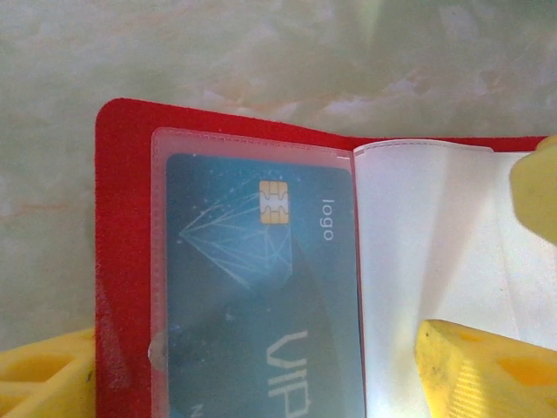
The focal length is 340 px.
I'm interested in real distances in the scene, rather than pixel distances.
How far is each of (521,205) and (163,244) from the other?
78 mm

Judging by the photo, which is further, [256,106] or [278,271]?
[256,106]

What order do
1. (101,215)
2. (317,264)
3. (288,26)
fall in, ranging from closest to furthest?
1. (101,215)
2. (317,264)
3. (288,26)

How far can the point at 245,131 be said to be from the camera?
0.085 m

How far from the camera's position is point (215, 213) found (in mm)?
79

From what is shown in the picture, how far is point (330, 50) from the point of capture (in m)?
0.117

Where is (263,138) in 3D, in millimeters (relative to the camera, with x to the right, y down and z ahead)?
(-4, -18, 87)

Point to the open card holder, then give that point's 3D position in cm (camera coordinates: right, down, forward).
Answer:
(122, 218), at (-3.2, 0.2, 7.0)

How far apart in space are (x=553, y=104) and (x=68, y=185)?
0.173 meters

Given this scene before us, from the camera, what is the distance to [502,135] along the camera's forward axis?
0.409 ft

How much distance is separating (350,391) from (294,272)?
1.42 inches

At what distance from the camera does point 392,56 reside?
121mm

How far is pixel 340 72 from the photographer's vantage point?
0.117 metres

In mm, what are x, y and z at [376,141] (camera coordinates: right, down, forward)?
(31, -21, 108)

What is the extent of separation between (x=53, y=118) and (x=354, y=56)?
0.322 ft

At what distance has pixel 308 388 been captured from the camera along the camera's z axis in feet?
0.279

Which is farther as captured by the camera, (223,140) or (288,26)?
(288,26)

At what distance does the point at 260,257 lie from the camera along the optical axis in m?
0.083
